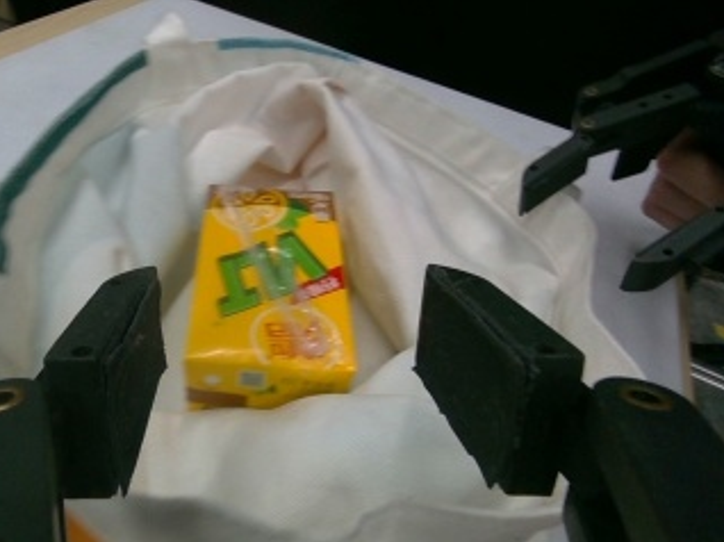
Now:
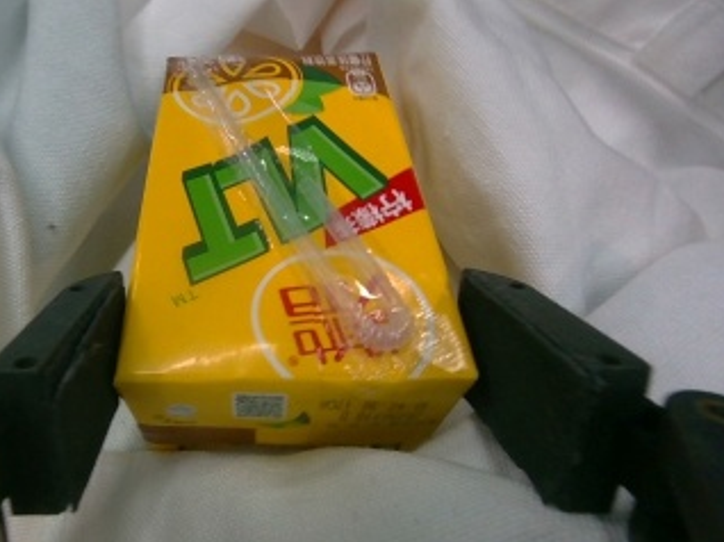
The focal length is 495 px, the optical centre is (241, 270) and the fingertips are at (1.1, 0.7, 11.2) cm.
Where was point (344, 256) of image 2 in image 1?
[300, 310]
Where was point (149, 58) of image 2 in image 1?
[197, 181]
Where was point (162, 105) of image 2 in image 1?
[206, 216]
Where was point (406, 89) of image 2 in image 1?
[346, 213]
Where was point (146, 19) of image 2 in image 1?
[195, 155]
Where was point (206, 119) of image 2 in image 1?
[231, 227]
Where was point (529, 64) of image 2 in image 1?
[411, 207]
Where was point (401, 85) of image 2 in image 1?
[344, 210]
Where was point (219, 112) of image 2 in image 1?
[238, 223]
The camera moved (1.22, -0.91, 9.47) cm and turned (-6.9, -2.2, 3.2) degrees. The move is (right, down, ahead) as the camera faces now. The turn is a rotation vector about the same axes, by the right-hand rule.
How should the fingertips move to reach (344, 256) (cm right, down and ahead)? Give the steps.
In image 1: (300, 310)
Lens distortion: small, but there's too little parallax to triangulate reliably
Depth by eye ~ 9.1 cm
Right of the camera = (x - centre x) * depth / focal length = (344 - 241) * 9.1 / 495 = 1.9 cm
Down from the camera = (y - centre y) * depth / focal length = (256 - 270) * 9.1 / 495 = -0.3 cm
Offset = (right, down, depth) - fingertips = (1.9, -0.3, 9.1) - (1.1, 0.7, 11.2) = (0.8, -1.0, -2.1) cm
Between the fingers? maybe
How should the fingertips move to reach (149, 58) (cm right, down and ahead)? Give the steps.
In image 1: (197, 181)
Lens distortion: small
Without the rotation = (197, 181) rotated by (6.9, 2.2, -3.2) degrees = (208, 120)
Disparity in y = 120 - 58 = 62 px
Pixels from centre = 120 - 270 = -150 px
Depth = (focal length * move down - pixels from centre * move ahead) / disparity = (495 * (-0.91) - (-150) * 9.47) / 62 = (-450.45 - (-1420.5)) / 62 = 970.05 / 62 = 15.6 cm
Right of the camera = (x - centre x) * depth / focal length = (149 - 241) * 15.6 / 495 = -2.9 cm
Down from the camera = (y - centre y) * depth / focal length = (58 - 270) * 15.6 / 495 = -6.7 cm
Offset = (right, down, depth) - fingertips = (-2.9, -6.7, 15.6) - (1.1, 0.7, 11.2) = (-4.0, -7.4, 4.4) cm
Between the fingers? no
